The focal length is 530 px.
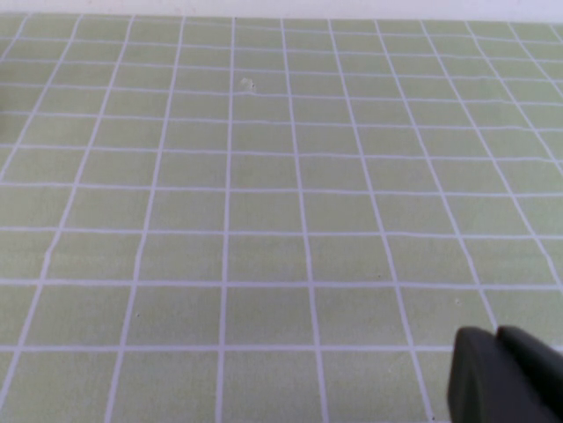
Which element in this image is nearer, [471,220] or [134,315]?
[134,315]

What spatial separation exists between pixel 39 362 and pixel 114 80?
23.7cm

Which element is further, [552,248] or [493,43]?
[493,43]

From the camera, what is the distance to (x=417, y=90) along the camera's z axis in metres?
0.423

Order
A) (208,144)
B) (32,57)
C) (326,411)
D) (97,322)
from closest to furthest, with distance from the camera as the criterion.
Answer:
(326,411) < (97,322) < (208,144) < (32,57)

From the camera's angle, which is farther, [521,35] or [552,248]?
[521,35]

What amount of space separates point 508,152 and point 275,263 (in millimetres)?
197

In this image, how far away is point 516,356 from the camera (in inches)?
3.92

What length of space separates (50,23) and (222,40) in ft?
0.487

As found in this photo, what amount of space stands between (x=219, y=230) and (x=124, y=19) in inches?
10.74

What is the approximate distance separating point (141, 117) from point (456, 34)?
12.02 inches

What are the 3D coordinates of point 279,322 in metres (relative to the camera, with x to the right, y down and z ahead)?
(0.000, 0.049, 0.261)

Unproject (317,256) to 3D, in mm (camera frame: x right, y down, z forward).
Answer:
(20, 19, 293)

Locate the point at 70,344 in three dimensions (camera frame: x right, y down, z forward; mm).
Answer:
(-95, 55, 245)

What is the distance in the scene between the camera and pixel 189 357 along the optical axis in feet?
0.804

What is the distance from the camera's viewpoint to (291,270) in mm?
285

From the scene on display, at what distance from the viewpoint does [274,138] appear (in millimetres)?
366

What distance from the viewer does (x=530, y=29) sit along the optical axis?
0.516 meters

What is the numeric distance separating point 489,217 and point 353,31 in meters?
0.243

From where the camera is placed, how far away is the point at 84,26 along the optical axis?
18.17 inches

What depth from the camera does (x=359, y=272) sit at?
0.288 m

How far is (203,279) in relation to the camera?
0.277 m

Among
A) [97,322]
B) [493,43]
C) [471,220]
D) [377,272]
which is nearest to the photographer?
[97,322]
